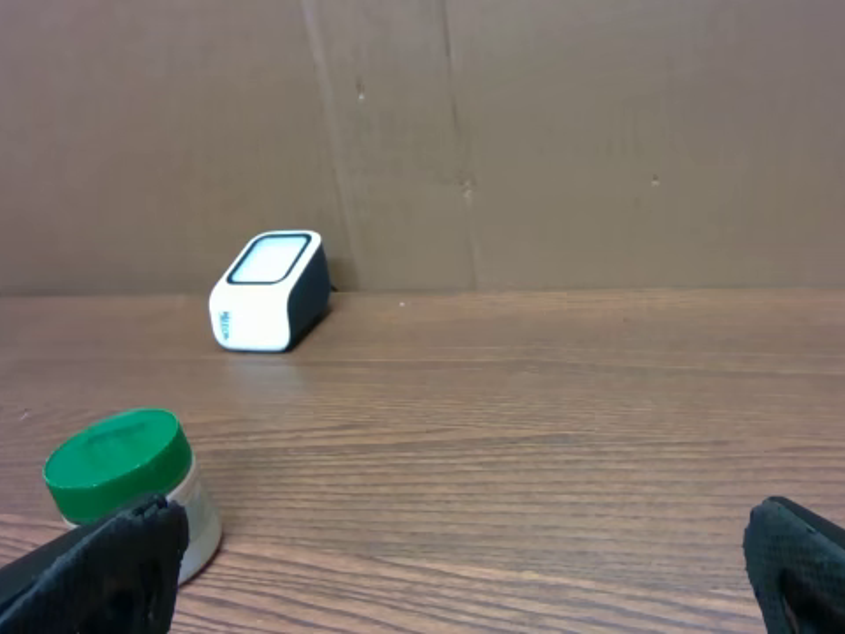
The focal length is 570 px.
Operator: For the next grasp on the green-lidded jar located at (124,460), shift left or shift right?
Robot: The green-lidded jar located at (124,460)? left.
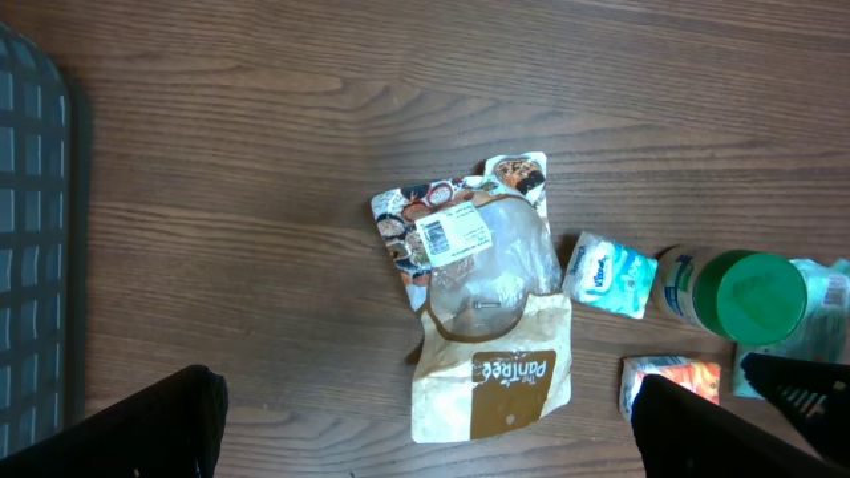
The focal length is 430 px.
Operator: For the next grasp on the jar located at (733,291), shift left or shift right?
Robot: The jar located at (733,291)? right.
